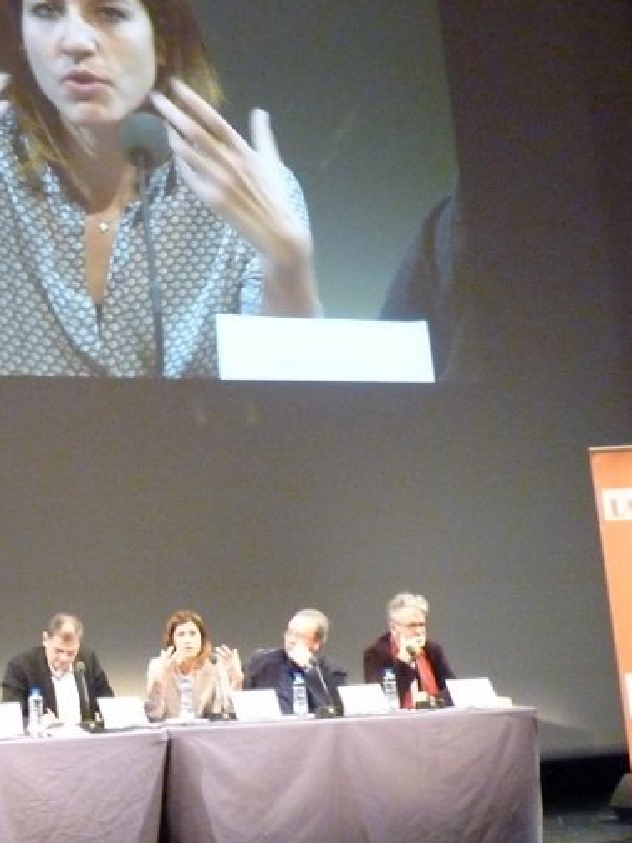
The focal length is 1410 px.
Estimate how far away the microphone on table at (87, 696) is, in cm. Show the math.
Edges: (80, 654), (90, 729)
Real span ≈ 20.0 cm
Span in pixels = √((90 - 80)² + (729 - 654)²) = 76 px
Depth = focal length · real span / span in pixels = 1410 · 20.0 / 76 = 371.1 cm
